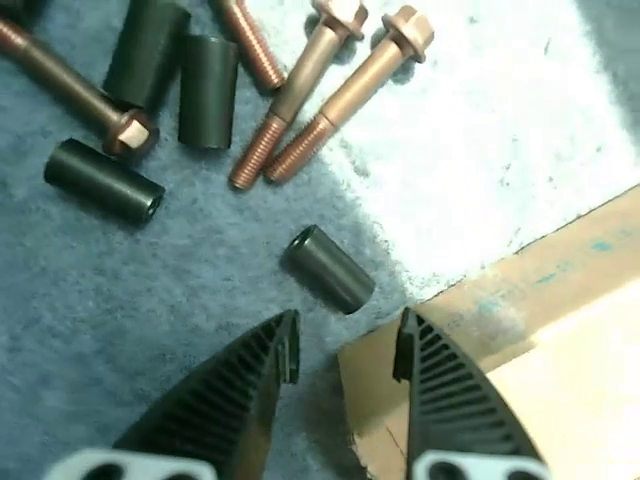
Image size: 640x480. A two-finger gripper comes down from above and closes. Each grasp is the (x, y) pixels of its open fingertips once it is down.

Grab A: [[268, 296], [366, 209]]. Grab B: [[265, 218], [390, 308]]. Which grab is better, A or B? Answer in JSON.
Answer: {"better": "A", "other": "blocked"}

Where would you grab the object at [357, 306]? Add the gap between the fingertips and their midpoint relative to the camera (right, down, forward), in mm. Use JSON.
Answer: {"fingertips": [[289, 298], [370, 234]], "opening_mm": 41, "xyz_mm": [-1, 10, 178]}

